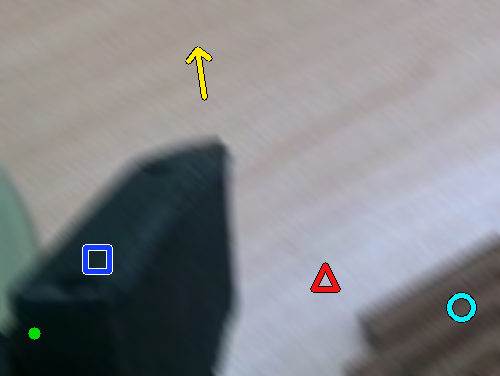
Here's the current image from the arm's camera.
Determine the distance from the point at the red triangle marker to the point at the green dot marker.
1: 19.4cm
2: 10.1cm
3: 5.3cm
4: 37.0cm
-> 2: 10.1cm
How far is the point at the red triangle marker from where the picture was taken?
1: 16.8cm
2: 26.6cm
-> 1: 16.8cm
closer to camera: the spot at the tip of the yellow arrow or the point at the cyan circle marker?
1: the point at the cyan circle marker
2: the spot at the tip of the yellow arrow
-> 1: the point at the cyan circle marker
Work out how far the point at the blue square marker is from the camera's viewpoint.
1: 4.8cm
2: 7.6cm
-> 2: 7.6cm
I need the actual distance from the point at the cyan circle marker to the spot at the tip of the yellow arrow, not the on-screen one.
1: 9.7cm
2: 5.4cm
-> 1: 9.7cm
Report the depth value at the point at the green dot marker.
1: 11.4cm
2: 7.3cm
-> 2: 7.3cm
